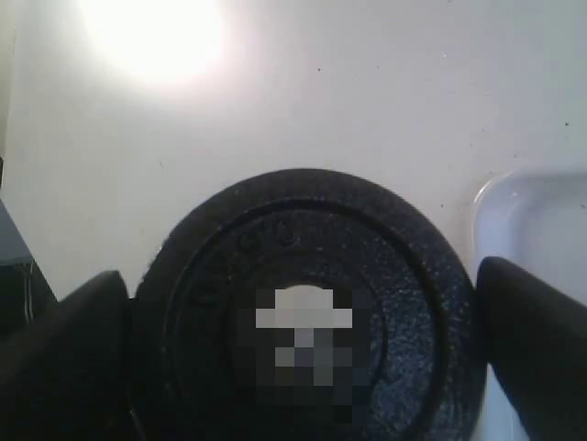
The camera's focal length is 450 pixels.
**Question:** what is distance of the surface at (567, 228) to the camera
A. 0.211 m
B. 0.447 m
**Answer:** A

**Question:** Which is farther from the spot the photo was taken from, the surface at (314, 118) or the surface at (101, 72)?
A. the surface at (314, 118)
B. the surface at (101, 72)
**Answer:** B

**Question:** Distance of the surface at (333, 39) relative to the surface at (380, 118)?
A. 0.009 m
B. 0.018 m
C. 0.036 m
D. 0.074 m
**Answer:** D

